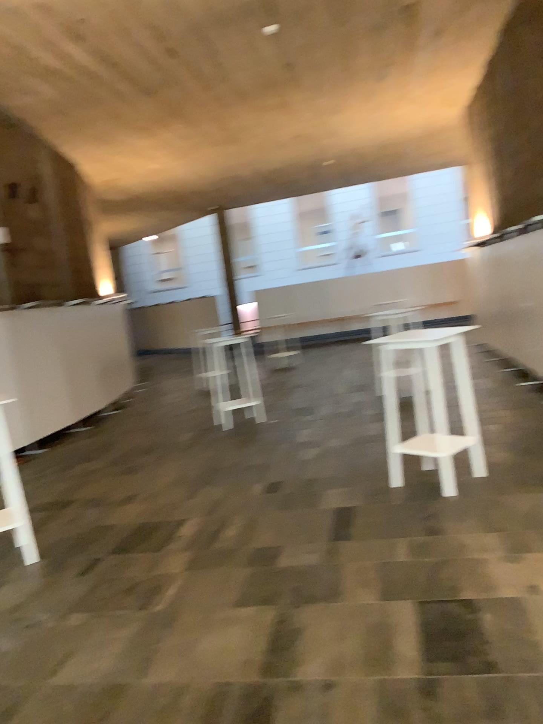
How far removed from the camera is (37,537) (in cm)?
467

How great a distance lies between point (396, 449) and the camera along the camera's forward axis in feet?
15.7

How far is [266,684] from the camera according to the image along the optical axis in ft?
8.27

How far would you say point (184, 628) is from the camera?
3.05 metres

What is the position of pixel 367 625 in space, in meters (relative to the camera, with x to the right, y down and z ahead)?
(0.46, 1.29, 2.84)

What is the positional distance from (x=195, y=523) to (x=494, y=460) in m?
2.49

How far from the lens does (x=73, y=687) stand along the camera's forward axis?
270cm

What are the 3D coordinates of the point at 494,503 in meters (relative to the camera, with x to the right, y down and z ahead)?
(1.53, 1.02, 4.08)

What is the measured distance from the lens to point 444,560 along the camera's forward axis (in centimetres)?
337

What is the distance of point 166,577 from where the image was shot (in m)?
3.66

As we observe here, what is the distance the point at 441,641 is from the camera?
103 inches

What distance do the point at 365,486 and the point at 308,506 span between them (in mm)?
547

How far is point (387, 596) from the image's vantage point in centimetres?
307

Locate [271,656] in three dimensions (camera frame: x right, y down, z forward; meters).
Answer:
(0.01, 1.37, 2.70)

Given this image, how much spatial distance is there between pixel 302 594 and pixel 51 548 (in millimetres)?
2127
